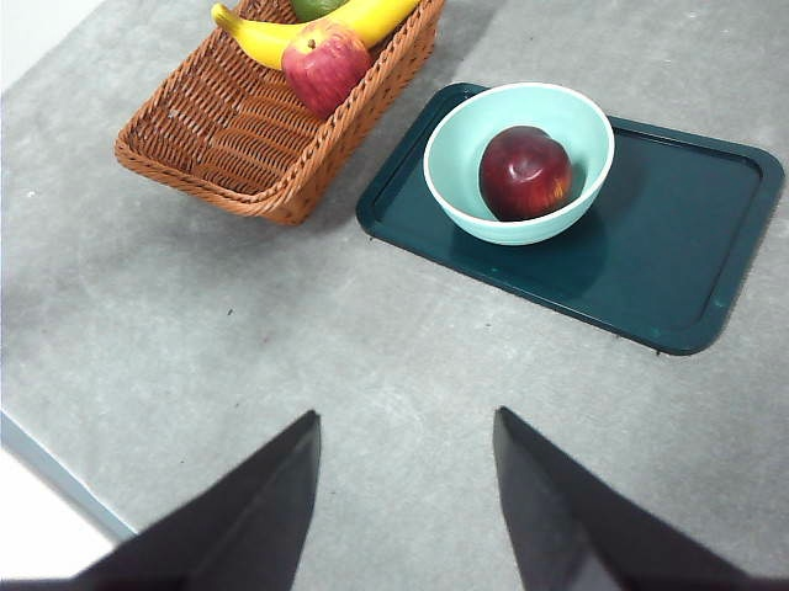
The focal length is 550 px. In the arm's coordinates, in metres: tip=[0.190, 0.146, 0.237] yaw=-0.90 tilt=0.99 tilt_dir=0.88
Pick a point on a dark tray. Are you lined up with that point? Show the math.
Dark tray: at (650, 267)
Where the gripper would land if lowered straight down: (523, 567)
Error right in the picture ≈ 0.102 m
Error up in the picture ≈ 0.170 m
Picture right, in the arm's axes = (cos(yaw), sin(yaw)) = (cos(-0.90), sin(-0.90)) = (0.622, -0.783)
Picture up, in the arm's axes = (-sin(yaw), cos(yaw)) = (0.783, 0.622)
Move = error right × picture right + error up × picture up = 0.102 × (0.622, -0.783) + 0.170 × (0.783, 0.622) = (0.197, 0.026) m
Goal = tip + move = (0.190, 0.146) + (0.197, 0.026) = (0.387, 0.172) m
Length of the move = √(0.197² + 0.026²) = 0.199 m
Lined up (within 0.02 m)? 0.199 ≥ 0.02, so no
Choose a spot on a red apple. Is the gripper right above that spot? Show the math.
Red apple: at (524, 166)
Where the gripper would land if lowered straight down: (523, 567)
Error right in the picture ≈ 0.034 m
Error up in the picture ≈ 0.220 m
Picture right, in the arm's axes = (cos(yaw), sin(yaw)) = (cos(-0.90), sin(-0.90)) = (0.622, -0.783)
Picture up, in the arm's axes = (-sin(yaw), cos(yaw)) = (0.783, 0.622)
Move = error right × picture right + error up × picture up = 0.034 × (0.622, -0.783) + 0.220 × (0.783, 0.622) = (0.193, 0.110) m
Goal = tip + move = (0.190, 0.146) + (0.193, 0.110) = (0.383, 0.256) m
Length of the move = √(0.193² + 0.110²) = 0.222 m
Lined up (within 0.02 m)? 0.222 ≥ 0.02, so no
